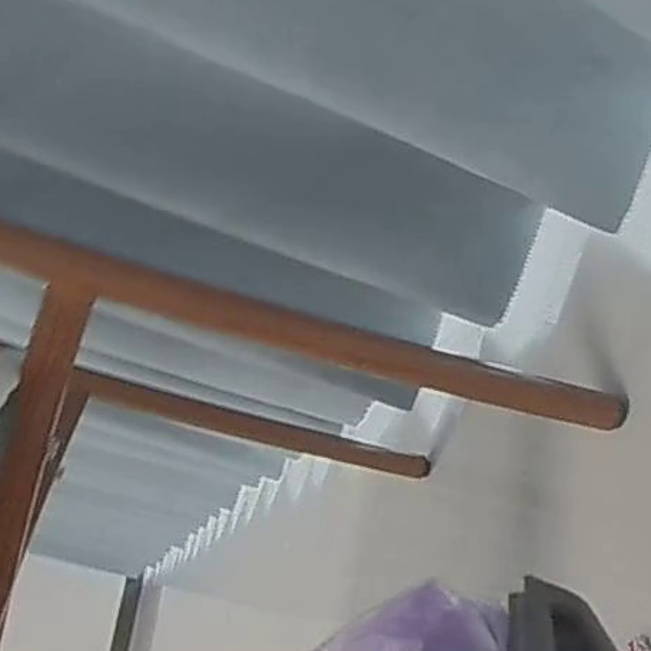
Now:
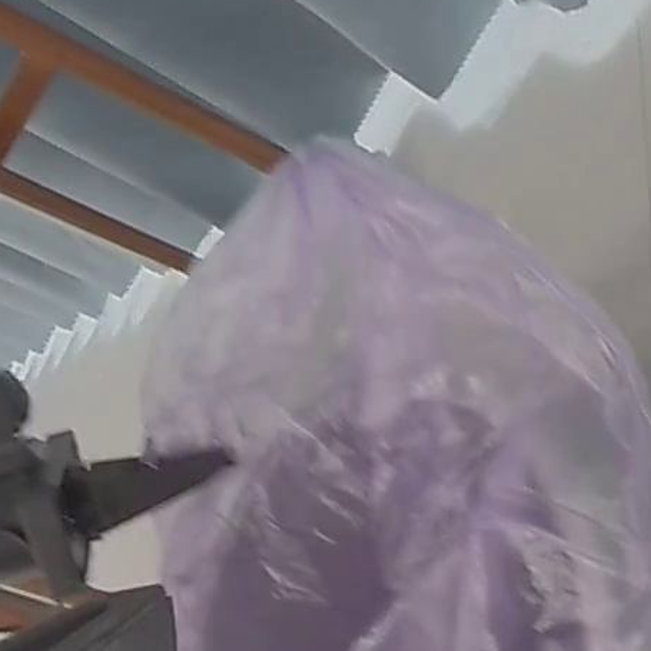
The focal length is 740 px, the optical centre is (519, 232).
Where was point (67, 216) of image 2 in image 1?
[189, 416]
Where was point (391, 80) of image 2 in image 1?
[548, 217]
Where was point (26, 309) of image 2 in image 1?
[201, 475]
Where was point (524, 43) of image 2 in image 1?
out of view
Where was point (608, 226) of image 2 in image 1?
out of view
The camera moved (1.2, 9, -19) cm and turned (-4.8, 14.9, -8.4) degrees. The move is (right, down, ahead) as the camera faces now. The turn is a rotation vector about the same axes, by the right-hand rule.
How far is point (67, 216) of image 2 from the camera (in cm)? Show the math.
Same point in image 1: (189, 416)
Lens distortion: too large to triangulate
Depth ≈ 78.5 cm
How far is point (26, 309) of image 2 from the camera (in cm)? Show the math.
Same point in image 1: (201, 475)
Lens distortion: too large to triangulate
Depth ≈ 134.9 cm
